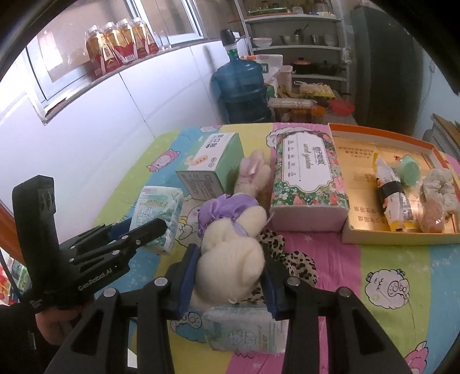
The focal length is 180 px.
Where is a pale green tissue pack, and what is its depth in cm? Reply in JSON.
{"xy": [208, 172], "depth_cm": 21.8}
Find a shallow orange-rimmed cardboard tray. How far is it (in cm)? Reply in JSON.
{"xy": [356, 143], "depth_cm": 26.4}
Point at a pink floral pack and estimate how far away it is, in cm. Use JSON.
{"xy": [309, 196], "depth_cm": 16.2}
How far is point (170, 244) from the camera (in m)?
0.181
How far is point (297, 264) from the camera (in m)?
0.160
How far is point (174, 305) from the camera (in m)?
0.066
